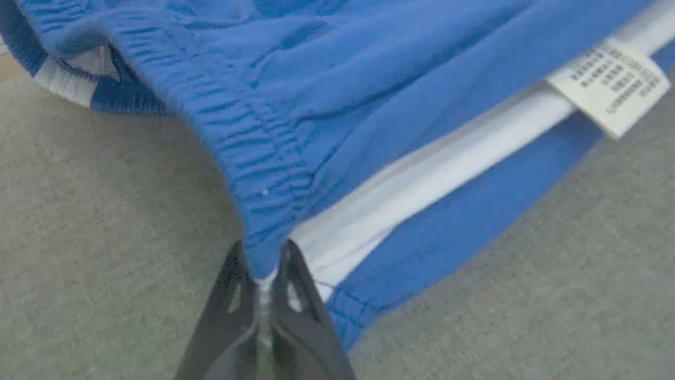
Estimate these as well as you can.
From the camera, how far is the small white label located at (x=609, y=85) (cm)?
15.9 cm
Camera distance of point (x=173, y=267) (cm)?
13.1 cm
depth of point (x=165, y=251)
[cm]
13.4 cm
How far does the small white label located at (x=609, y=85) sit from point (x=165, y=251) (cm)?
14.4 cm
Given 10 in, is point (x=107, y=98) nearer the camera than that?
Yes
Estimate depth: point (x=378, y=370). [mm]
121 mm
